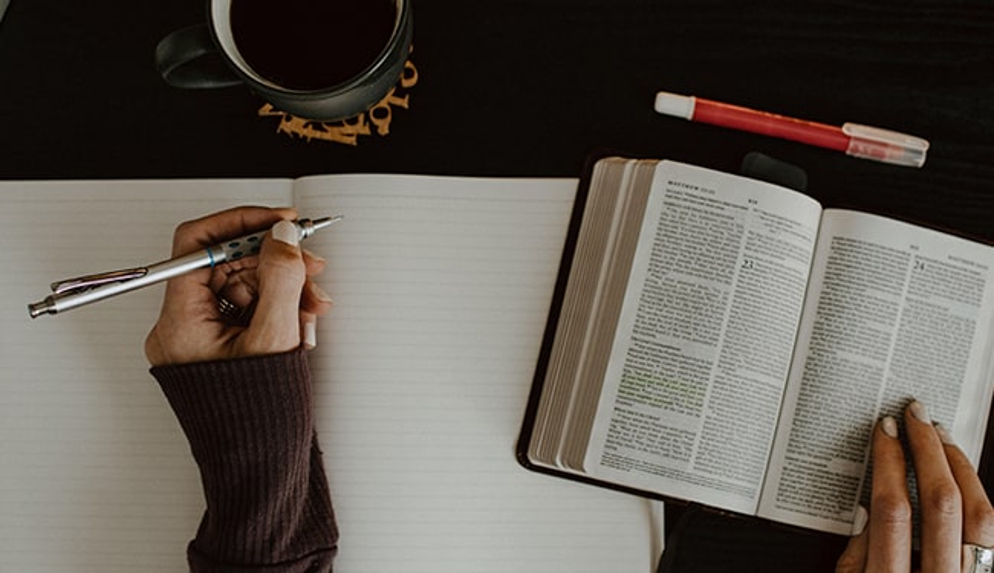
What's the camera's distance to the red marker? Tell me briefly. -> Estimated at 23.7in.
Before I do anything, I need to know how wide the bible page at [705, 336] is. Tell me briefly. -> About 3.2in, judging by the image.
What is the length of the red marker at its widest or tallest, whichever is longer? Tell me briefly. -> I'd say 5.2in.
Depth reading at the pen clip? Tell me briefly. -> I'd estimate 21.4in.
